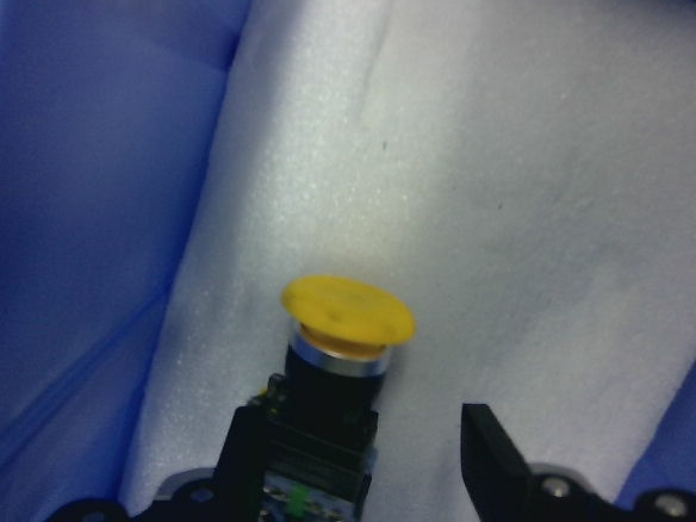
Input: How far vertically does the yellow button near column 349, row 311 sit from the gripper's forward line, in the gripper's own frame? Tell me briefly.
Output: A correction of 3.7 cm up.
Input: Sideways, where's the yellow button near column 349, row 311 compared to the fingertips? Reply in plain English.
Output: 0.3 cm to the left to line up with the yellow button near column 349, row 311.
